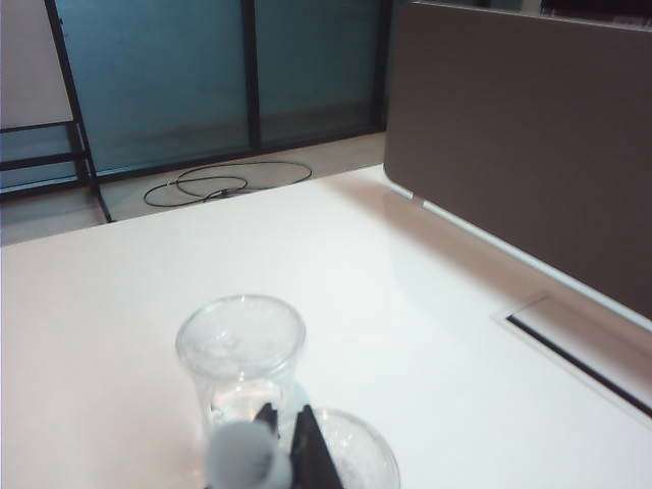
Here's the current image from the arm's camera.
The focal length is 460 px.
Between the surface at (171, 38) and the surface at (341, 376), what's the distance? In cm, please. Roughly is fine. Format: JSON
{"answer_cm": 251}

what's the real distance the surface at (635, 99) to the surface at (198, 54)
In cm, please. Roughly is fine. Format: JSON
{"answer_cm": 253}

Where along the depth axis is the surface at (171, 38), counting from the camera? In cm, please. Roughly is fine. Format: JSON
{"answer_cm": 250}

Say the depth of the surface at (150, 339). In cm, please. Roughly is fine. Format: JSON
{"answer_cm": 55}

Which of the surface at (379, 257) and the surface at (635, 99) is at the front, depth-wise? Format: JSON
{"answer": "surface at (635, 99)"}

depth check: the surface at (303, 95) beyond the surface at (198, 54)? Format: JSON
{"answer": true}

